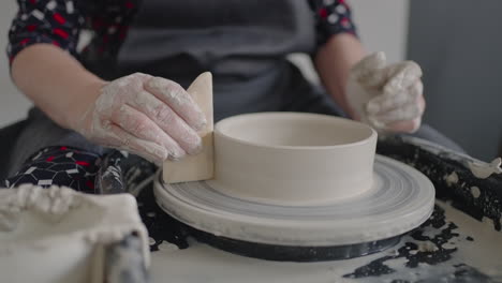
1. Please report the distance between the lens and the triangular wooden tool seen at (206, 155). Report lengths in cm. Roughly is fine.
around 106 cm
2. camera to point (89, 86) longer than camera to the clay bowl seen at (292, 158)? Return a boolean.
true
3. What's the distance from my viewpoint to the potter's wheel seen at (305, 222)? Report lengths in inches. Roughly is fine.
around 37 in
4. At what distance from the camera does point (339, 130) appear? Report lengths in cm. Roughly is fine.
around 115 cm
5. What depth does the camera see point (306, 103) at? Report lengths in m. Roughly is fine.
around 1.46 m
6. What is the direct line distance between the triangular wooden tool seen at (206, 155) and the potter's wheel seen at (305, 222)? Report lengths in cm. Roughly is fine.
around 18 cm
